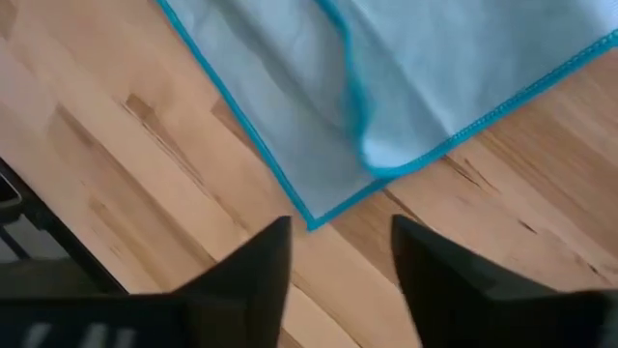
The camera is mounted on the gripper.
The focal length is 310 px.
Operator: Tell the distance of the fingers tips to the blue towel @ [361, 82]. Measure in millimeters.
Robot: 109
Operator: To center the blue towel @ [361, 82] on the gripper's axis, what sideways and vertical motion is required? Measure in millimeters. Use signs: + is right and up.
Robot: (18, 42)
